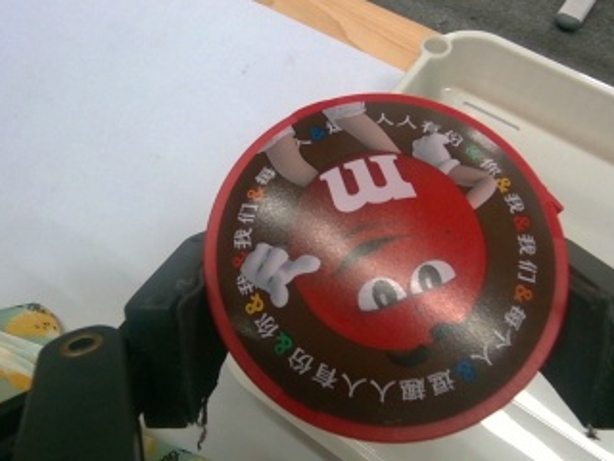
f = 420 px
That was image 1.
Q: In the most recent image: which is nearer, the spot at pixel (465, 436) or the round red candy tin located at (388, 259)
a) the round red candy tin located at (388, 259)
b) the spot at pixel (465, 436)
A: a) the round red candy tin located at (388, 259)
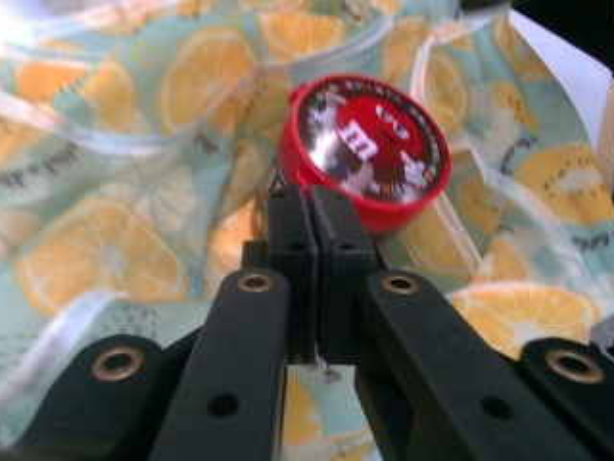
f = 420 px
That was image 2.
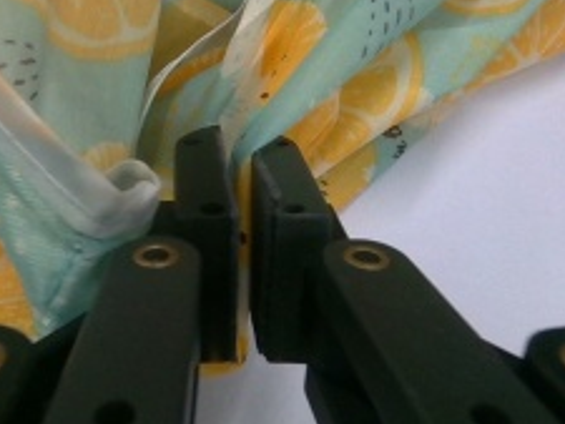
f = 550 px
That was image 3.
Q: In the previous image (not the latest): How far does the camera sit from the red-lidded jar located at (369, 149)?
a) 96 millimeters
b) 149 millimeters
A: b) 149 millimeters
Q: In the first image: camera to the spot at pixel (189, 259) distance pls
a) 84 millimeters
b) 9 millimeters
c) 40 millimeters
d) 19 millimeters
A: a) 84 millimeters
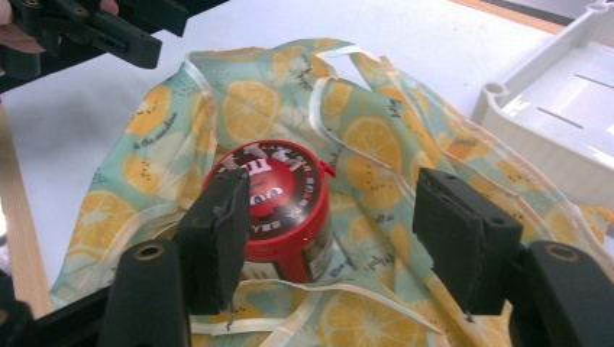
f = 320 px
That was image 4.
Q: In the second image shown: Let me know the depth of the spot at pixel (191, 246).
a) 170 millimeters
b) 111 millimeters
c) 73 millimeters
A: a) 170 millimeters
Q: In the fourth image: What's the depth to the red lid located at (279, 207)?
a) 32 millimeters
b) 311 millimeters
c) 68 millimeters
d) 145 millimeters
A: d) 145 millimeters
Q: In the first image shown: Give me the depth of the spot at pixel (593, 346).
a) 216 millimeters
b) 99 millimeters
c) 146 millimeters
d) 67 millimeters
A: d) 67 millimeters
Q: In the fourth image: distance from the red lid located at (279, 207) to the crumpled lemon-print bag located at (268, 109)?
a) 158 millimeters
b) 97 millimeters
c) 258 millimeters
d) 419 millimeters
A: b) 97 millimeters
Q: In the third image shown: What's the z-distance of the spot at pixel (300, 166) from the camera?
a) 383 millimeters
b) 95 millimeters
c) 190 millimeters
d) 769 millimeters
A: b) 95 millimeters
